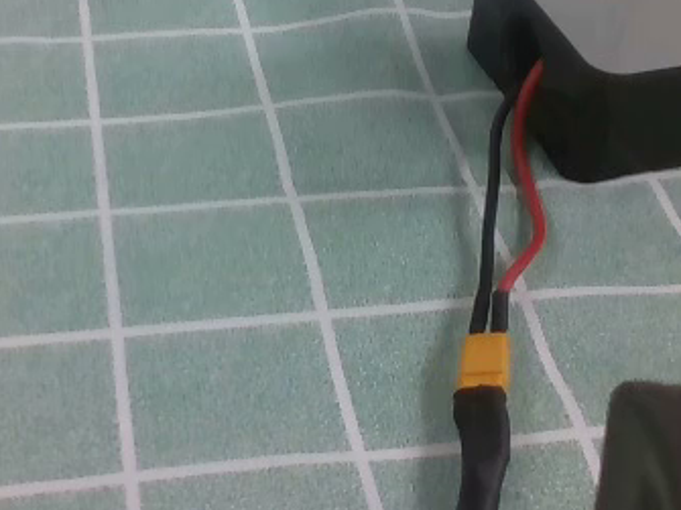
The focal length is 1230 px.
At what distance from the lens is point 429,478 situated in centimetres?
25.6

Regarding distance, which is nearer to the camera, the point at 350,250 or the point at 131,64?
the point at 350,250

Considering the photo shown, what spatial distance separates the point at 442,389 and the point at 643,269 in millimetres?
64

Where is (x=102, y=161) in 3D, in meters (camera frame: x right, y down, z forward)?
(-0.062, -0.025, 0.318)

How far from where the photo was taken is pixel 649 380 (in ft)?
0.916

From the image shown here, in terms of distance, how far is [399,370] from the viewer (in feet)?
0.904

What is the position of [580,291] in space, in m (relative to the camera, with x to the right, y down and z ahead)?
(0.056, 0.008, 0.297)

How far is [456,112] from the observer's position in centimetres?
34.3

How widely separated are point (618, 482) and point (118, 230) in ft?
0.671

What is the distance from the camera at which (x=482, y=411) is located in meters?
0.262

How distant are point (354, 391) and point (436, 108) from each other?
0.104 metres

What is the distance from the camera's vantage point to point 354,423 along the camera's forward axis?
0.867 feet

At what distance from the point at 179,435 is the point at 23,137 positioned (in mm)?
108

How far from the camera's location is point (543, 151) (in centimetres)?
33.1

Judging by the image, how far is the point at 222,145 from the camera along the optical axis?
326mm

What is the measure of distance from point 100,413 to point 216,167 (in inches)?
3.32

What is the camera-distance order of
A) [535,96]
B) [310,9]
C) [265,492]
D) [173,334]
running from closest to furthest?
[265,492] → [173,334] → [535,96] → [310,9]

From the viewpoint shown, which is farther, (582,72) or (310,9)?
(310,9)

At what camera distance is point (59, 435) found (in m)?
0.256

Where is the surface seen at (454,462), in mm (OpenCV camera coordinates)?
(23, 43, 259)

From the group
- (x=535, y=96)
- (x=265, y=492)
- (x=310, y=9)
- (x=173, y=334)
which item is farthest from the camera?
(x=310, y=9)

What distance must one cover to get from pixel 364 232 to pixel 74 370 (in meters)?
0.081

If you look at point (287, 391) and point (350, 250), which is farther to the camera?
point (350, 250)
